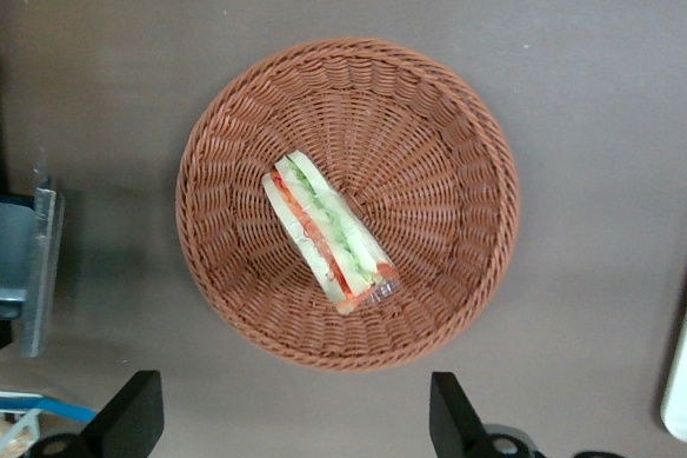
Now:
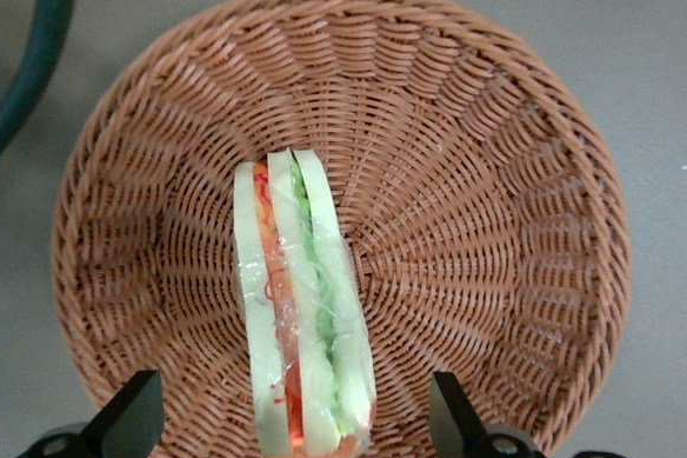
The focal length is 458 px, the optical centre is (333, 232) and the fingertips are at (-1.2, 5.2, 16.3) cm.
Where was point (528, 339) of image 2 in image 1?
[471, 237]
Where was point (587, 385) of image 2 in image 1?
[503, 252]
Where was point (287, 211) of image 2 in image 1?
[298, 189]
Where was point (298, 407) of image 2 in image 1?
[343, 279]
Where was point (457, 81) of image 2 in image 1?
[401, 85]
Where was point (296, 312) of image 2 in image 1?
[323, 237]
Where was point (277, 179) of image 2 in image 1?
[285, 175]
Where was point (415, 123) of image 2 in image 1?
[382, 109]
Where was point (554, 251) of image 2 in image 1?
[477, 181]
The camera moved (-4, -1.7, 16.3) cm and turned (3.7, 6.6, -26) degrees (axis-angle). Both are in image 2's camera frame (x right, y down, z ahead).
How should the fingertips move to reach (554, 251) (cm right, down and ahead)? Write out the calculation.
In image 1: (477, 181)
Lens distortion: small
Corrected for the turn = (477, 181) rotated by (-3.7, -6.6, 26) degrees = (423, 265)
Disparity in x = 423 - 554 = -131 px
Pixels from centre = 423 - 333 = 90 px
Depth = (focal length × move right - pixels from centre × move ahead) / disparity = (458 × (-4) - 90 × 16.3) / (-131) = (-1832 - 1467) / (-131) = -3299 / (-131) = 25.2 cm
Right of the camera = (x - centre x) × depth / focal length = (554 - 333) × 25.2 / 458 = 12.2 cm
Down from the camera = (y - centre y) × depth / focal length = (251 - 232) × 25.2 / 458 = 1.0 cm
Offset = (right, down, depth) - fingertips = (12.2, 1.0, 25.2) - (-1.2, 5.2, 16.3) = (13.4, -4.2, 8.9) cm
Would closing now pinch that exact spot? no
